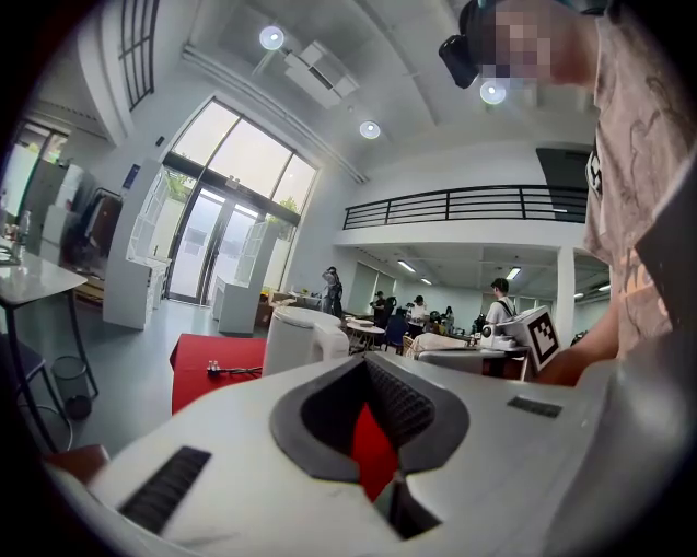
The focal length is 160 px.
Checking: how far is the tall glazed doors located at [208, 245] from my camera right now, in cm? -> 255.3 centimetres
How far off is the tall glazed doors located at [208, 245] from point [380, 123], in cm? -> 477.0 centimetres
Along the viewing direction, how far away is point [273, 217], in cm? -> 337.3 centimetres
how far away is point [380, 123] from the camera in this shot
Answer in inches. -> 123.9 inches
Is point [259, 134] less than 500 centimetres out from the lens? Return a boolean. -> true
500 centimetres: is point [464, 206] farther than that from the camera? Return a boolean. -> false
